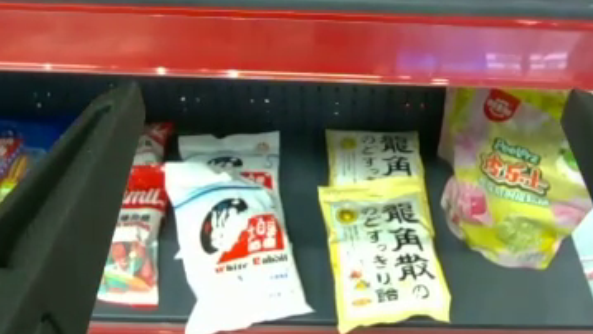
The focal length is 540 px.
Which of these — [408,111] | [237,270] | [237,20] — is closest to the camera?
[237,20]

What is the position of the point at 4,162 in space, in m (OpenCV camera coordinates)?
(-0.381, -0.006, 0.722)

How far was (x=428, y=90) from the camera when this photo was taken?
2.371 feet

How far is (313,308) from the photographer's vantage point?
2.033 ft

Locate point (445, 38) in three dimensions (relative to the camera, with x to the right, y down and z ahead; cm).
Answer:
(8.4, -7.2, 30.0)

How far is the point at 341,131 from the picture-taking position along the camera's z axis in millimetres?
765

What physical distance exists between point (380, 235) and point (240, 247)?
0.547ft

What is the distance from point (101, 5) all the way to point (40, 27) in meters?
0.038

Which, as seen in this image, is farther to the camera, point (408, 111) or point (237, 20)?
point (408, 111)

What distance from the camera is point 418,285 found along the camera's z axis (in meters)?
0.614

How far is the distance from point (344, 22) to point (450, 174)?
0.481 m

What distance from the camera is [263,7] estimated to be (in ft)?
0.994

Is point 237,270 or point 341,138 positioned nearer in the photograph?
point 237,270

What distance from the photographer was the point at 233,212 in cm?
63.2

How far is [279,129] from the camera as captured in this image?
30.85 inches

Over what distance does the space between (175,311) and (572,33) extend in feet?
1.627

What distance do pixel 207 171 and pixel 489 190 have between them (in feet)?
1.082

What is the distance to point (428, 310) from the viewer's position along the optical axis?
1.975ft

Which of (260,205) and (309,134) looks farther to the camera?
(309,134)

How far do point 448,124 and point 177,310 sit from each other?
0.399 meters

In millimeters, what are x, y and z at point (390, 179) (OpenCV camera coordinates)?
(123, 16, 706)

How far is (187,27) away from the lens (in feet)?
1.007

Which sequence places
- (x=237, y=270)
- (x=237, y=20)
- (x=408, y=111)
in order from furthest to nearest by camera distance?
(x=408, y=111) → (x=237, y=270) → (x=237, y=20)
